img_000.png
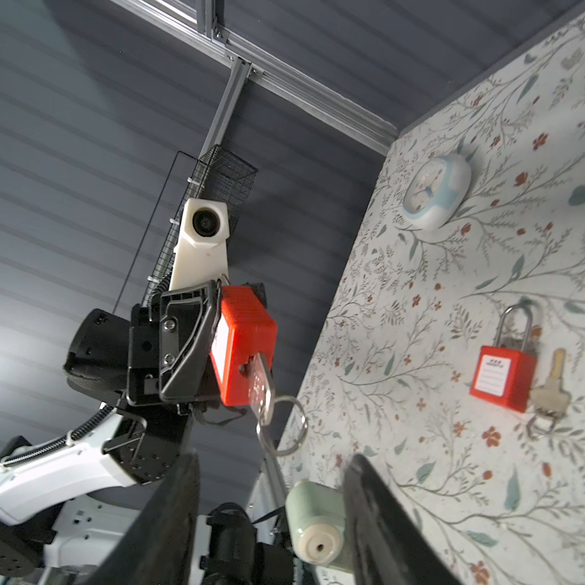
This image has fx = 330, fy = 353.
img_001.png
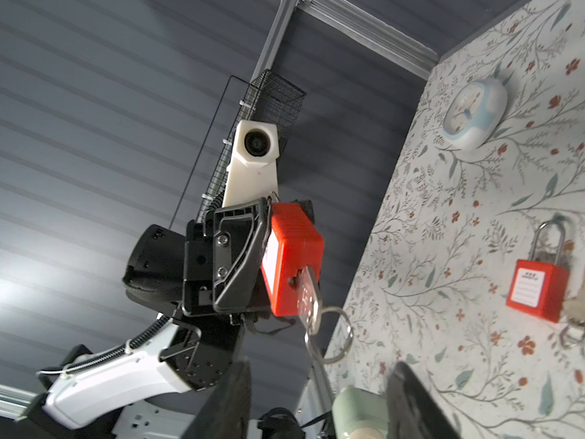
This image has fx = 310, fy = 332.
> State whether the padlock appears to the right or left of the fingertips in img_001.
right
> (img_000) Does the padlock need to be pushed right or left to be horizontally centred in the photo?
left
